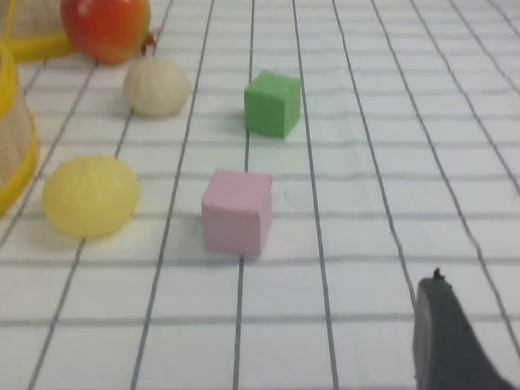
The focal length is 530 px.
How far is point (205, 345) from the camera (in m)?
0.27
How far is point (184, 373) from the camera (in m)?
0.26
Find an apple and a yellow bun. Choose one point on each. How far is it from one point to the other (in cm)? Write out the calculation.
Apple: pixel (104, 6), depth: about 44.8 cm
Yellow bun: pixel (91, 187), depth: about 30.5 cm
Gap across the image: about 15.8 cm
Depth gap = 44.8 - 30.5 = 14.3 cm
Distance = sqrt(gap across the image^2 + depth gap^2) = sqrt(15.8^2 + 14.3^2) = 21.3 cm
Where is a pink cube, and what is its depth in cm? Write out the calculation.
Location: (236, 199)
Edges: (231, 253), (241, 172)
Apparent size = sqrt((241 - 231)^2 + (253 - 172)^2) = 82 px
Real size: about 4.9 cm
Distance from the camera = focal length * real size / apparent size = 530 * 4.9 / 82 = 31.7 cm
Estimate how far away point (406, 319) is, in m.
0.28
